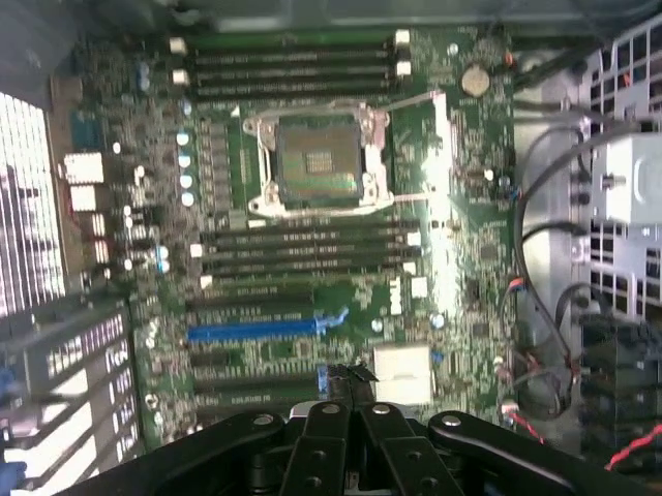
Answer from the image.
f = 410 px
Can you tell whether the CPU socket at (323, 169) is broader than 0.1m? no
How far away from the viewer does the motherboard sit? 0.287m
